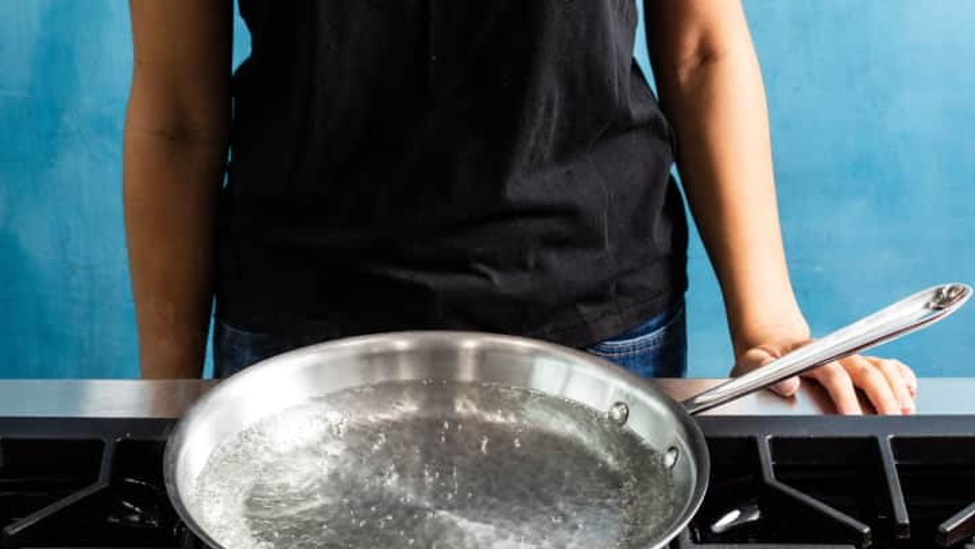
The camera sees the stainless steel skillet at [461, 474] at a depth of 1.073 metres.
